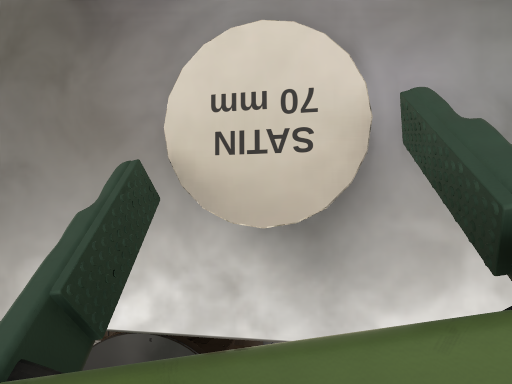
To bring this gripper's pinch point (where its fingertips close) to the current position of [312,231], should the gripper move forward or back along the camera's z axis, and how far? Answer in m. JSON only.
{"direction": "forward", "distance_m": 0.069}

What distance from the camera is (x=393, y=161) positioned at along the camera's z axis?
20.7cm

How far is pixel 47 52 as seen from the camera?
256 millimetres

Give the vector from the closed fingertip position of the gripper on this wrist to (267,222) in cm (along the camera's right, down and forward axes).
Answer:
(0.0, 2.9, 0.3)

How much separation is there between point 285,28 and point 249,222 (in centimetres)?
8.4

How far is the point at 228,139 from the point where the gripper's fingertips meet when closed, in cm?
2.0

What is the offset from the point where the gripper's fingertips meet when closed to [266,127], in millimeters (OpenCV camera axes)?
(0, -11, 6)

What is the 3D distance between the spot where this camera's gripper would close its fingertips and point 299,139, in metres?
0.014

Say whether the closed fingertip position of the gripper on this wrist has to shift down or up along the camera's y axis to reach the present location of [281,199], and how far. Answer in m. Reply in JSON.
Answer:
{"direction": "down", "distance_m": 0.020}

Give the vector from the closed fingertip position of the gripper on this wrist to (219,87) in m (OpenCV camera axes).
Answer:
(-0.021, -0.029, 0.010)

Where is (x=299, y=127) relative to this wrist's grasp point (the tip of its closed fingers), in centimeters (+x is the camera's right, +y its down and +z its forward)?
(1.3, -1.0, 0.3)

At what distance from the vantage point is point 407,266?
20.3cm

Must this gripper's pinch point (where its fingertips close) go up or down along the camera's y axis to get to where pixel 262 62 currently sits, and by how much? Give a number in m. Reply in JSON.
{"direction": "up", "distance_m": 0.039}

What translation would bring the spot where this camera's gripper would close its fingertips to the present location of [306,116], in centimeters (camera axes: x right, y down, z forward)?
(1.6, -1.5, 0.3)

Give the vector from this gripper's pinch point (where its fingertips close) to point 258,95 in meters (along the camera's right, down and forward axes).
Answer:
(-0.004, -0.025, 0.007)

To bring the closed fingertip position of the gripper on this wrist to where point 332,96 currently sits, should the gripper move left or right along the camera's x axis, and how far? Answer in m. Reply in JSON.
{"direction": "right", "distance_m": 0.027}

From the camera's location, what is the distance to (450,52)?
0.204 m

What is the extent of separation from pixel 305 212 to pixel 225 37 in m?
0.084

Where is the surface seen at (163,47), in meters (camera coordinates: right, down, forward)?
(-0.062, -0.097, 0.239)

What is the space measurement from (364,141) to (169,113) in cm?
8.5
